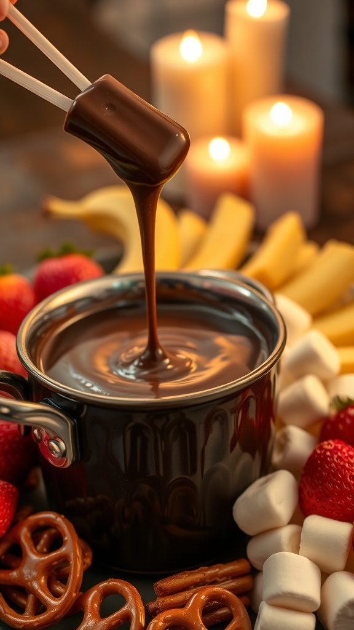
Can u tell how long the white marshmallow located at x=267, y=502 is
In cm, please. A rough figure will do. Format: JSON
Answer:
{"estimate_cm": 3}
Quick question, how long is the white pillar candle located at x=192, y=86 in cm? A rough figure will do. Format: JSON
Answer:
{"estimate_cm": 13}
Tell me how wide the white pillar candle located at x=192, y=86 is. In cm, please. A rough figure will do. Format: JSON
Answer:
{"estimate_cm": 6}
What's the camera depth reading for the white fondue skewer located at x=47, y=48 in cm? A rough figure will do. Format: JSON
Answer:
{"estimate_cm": 53}
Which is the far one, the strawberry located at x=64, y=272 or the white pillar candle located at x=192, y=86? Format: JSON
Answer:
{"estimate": "white pillar candle"}
